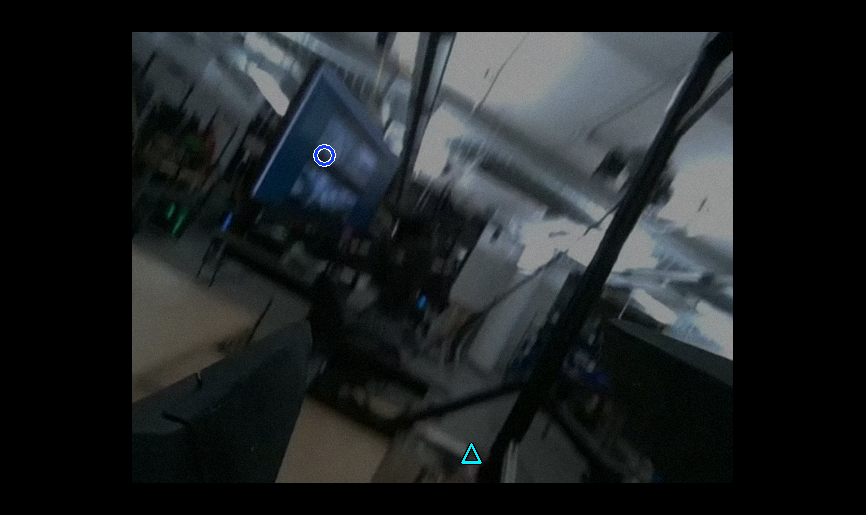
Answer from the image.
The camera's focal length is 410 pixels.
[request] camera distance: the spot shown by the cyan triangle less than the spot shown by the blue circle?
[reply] yes
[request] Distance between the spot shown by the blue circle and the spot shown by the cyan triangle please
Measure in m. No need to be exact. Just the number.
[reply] 0.9
